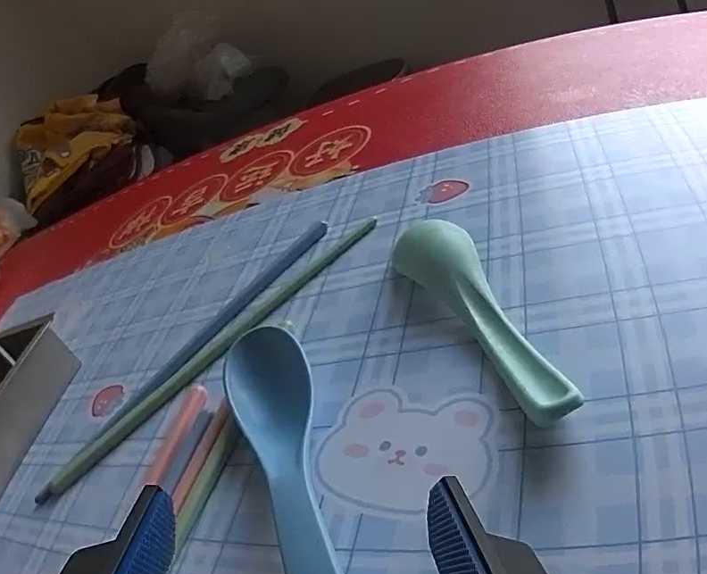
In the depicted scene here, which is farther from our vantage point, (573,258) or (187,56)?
(187,56)

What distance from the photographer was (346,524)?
16.4cm

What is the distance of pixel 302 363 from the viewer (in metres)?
0.214

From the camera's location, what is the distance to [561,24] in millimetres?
1041

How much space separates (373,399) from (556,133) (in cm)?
20.7

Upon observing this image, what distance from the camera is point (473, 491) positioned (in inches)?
6.12

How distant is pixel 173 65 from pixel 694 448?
1163 mm

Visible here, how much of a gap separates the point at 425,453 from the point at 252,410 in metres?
0.072

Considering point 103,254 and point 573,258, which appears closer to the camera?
point 573,258

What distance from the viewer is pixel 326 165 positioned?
1.361 ft

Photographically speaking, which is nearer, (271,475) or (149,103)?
(271,475)

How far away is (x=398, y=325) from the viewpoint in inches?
9.12

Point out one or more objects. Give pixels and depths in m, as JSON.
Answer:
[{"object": "green spoon", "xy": [477, 308], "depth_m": 0.207}, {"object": "blue spoon", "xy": [285, 433], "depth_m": 0.193}]

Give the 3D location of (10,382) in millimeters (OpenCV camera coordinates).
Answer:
(-202, 51, 277)

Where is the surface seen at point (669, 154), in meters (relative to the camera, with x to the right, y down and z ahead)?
(0.164, -0.073, 0.247)

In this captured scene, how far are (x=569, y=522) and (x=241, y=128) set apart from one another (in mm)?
1109

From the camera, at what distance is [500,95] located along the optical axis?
0.391m

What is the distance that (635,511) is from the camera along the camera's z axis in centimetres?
12.7
